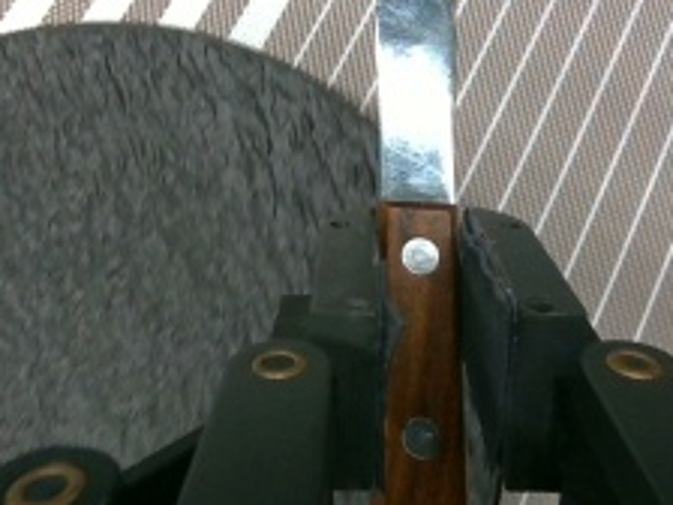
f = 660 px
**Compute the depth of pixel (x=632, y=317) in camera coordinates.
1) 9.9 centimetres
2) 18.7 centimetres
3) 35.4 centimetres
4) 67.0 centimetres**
2

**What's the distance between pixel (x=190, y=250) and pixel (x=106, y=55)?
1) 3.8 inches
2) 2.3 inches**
2

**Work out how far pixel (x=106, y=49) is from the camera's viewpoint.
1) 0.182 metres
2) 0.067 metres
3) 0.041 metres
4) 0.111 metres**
1

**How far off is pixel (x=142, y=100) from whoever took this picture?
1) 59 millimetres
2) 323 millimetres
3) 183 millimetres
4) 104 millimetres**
3

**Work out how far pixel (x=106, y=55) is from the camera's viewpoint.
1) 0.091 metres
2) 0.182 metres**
2

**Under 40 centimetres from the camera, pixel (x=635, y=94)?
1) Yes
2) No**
1

